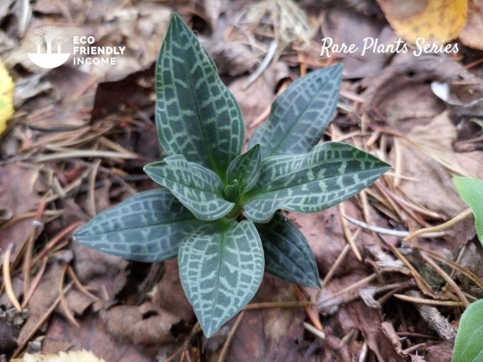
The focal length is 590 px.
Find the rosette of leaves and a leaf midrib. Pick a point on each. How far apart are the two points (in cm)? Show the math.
Rosette of leaves: at (231, 182), depth ≈ 16.4 cm
Leaf midrib: at (196, 106), depth ≈ 15.8 cm
Offset across the image ≈ 2.2 cm
Depth offset = 16.4 - 15.8 = 0.6 cm
Total distance = √(offset across the image² + depth offset²) = √(2.2² + 0.6²) = 2.3 cm
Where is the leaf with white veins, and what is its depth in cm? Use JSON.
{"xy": [195, 104], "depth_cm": 15.7}
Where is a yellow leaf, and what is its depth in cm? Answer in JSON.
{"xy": [61, 357], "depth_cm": 15.7}
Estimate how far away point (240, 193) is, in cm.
16.3
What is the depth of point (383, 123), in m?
0.196
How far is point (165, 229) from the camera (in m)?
0.158
